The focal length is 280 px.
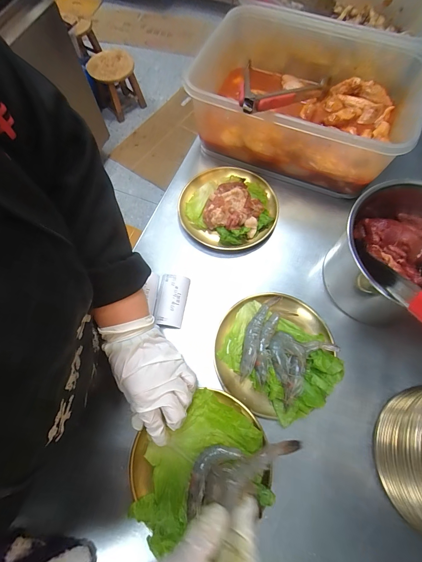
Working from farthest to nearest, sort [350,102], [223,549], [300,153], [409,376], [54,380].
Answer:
[350,102]
[300,153]
[409,376]
[223,549]
[54,380]

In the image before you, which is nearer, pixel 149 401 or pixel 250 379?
pixel 149 401

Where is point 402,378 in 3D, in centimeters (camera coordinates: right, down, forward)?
(25.8, 13.1, 37.7)

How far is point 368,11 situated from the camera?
0.540 metres

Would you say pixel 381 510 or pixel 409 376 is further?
pixel 409 376

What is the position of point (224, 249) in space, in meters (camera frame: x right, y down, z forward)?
(0.021, -0.050, 0.447)

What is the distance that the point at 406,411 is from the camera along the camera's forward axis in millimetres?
344

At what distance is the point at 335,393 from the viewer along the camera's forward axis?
0.380m

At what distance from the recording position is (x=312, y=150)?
0.434m

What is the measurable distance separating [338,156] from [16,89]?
1.352ft

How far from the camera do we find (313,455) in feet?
1.170

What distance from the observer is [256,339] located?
0.386 meters

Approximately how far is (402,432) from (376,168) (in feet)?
1.207

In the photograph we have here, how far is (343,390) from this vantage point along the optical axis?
38.2 centimetres

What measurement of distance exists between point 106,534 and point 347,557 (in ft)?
0.909

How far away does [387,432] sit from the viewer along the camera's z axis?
35.1 centimetres

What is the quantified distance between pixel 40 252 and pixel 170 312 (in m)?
0.230

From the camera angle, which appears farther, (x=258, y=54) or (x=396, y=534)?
(x=258, y=54)

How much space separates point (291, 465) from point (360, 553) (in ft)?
0.361

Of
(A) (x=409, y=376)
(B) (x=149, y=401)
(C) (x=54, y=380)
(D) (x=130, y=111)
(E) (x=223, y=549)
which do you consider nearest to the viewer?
(C) (x=54, y=380)

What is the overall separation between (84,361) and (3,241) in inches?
5.36

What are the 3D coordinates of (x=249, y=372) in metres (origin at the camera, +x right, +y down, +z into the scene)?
(0.051, 0.122, 0.372)

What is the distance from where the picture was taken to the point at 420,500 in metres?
0.306
